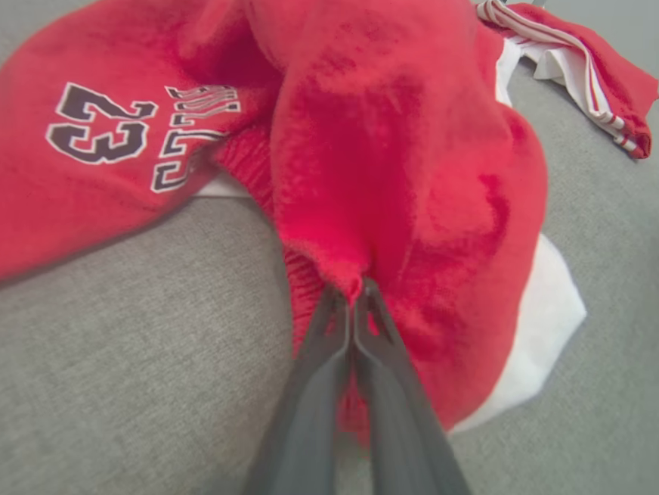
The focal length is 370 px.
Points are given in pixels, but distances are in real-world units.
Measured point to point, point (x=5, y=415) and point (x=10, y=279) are 0.039m apart.
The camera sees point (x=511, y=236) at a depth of 0.093m.
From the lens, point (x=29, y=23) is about 0.184m away.
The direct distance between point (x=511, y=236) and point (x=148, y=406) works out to 0.108m.
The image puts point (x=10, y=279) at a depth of 0.111m.
